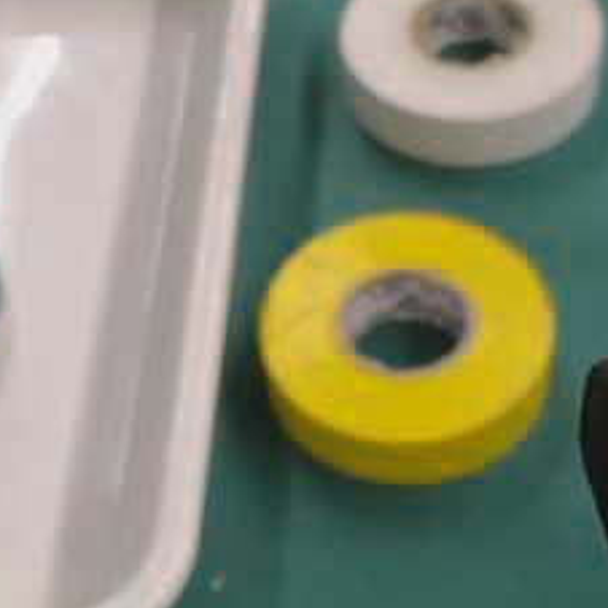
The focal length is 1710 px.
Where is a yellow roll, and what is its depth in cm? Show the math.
Location: (426, 423)
Opposite edges: (262, 348), (555, 348)
Size in pixels = 555 - 262 = 293 px
Physical size ~ 7.3 cm
Depth = focal length * physical size / size in pixels = 1710 * 7.3 / 293 = 42.6 cm
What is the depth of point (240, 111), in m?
0.453
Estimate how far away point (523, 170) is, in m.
0.488
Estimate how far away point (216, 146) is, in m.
0.445
